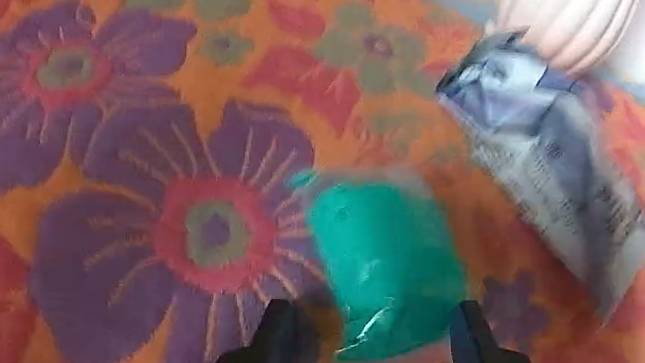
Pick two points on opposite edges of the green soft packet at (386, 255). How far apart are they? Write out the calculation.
Real size: about 5.1 cm
Endpoints: (370, 180), (408, 354)
Apparent size = sqrt((408 - 370)^2 + (354 - 180)^2) = 178 px
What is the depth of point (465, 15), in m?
0.30
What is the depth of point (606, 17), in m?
0.23
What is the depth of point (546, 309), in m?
0.17
